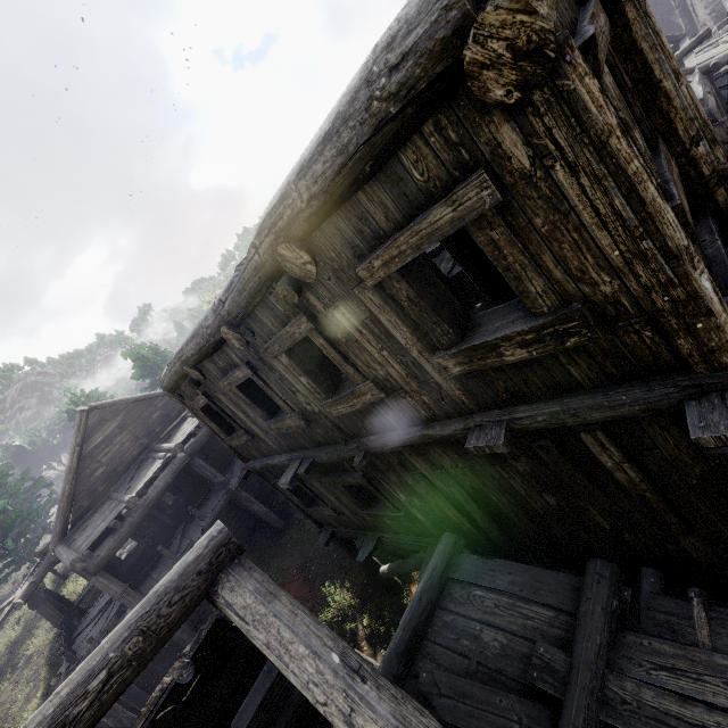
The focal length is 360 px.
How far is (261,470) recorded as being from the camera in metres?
8.73

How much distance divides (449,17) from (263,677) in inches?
316

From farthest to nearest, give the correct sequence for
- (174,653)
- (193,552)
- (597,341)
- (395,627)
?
(174,653) → (395,627) → (193,552) → (597,341)

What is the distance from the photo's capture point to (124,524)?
41.8ft

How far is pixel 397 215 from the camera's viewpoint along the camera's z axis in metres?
2.78

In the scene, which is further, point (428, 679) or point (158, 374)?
point (158, 374)

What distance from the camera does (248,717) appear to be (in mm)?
5363

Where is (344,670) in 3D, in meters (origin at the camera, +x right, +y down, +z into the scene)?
(-0.16, 2.45, 2.91)

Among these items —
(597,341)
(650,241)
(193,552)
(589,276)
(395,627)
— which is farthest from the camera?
(395,627)

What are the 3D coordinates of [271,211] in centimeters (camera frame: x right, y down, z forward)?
(-85, -140, 334)

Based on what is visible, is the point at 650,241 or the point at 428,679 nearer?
the point at 650,241

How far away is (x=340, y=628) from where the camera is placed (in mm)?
11062

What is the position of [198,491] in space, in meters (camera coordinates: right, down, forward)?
(-7.38, 5.71, 16.23)

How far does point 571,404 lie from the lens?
3.14m

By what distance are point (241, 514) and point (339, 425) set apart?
45.3 ft

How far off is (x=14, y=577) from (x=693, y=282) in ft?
187

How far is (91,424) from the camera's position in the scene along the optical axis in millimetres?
14984

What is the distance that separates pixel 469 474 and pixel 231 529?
15.1 metres

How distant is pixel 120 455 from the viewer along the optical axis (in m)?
15.3

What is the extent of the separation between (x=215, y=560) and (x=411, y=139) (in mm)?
4137

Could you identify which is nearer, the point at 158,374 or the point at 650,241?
the point at 650,241

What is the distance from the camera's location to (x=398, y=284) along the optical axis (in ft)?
10.3

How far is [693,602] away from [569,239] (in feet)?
12.2
